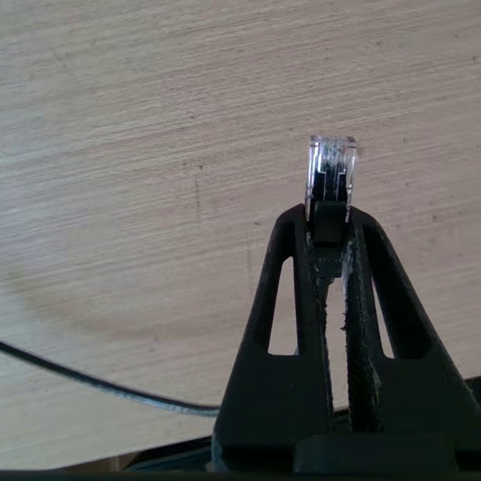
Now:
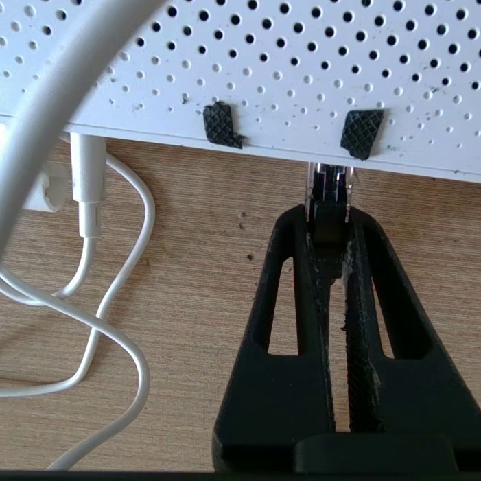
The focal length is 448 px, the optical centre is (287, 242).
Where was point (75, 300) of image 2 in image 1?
out of view
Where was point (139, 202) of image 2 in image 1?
out of view
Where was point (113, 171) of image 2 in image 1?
out of view
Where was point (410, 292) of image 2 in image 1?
on the gripper
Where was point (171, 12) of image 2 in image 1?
out of view
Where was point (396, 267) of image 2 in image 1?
on the gripper
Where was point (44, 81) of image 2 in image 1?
out of view
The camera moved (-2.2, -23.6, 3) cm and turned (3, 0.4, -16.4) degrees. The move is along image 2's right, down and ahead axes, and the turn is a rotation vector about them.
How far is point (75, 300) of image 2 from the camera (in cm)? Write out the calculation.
In image 1: out of view, so can't triangulate
Estimated depth ≈ 16.5 cm
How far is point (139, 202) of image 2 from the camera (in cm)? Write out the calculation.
In image 1: out of view, so can't triangulate
Estimated depth ≈ 15.3 cm
